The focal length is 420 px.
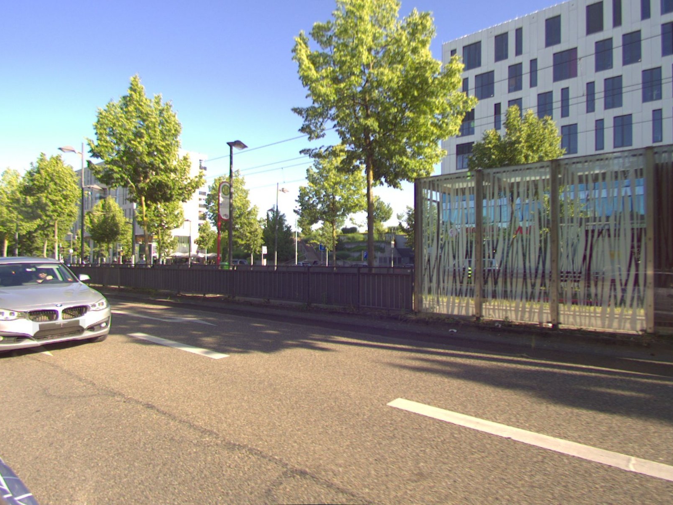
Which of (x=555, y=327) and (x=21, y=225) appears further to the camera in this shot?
(x=21, y=225)

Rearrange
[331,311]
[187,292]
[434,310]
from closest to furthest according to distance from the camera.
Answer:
1. [434,310]
2. [331,311]
3. [187,292]

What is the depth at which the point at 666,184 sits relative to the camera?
19.9 ft

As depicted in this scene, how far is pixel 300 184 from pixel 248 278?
505 inches

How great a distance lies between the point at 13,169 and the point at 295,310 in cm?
2877

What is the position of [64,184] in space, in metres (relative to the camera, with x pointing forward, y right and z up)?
(20.92, -13.86, 3.39)

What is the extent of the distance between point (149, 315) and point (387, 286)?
605cm

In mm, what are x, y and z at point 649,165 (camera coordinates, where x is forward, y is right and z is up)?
(7358, 5343, 1453)

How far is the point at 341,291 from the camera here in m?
9.33

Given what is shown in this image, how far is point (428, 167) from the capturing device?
9.86m

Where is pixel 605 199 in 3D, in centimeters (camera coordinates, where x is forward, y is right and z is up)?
(639, 399, 77)

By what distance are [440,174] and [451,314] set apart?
2666mm

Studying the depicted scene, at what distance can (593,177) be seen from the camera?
7.88 metres

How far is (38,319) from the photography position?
281 inches

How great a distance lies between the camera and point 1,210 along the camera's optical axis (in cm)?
2649

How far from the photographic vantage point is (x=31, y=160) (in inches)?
833

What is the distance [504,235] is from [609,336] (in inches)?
81.0

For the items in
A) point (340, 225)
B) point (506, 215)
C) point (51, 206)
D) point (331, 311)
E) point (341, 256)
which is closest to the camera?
point (506, 215)

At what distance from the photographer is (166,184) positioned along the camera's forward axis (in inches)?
604

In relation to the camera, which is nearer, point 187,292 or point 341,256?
point 187,292

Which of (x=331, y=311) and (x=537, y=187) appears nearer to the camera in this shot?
(x=537, y=187)

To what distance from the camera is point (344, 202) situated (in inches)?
928

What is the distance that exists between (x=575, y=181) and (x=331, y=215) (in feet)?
61.5
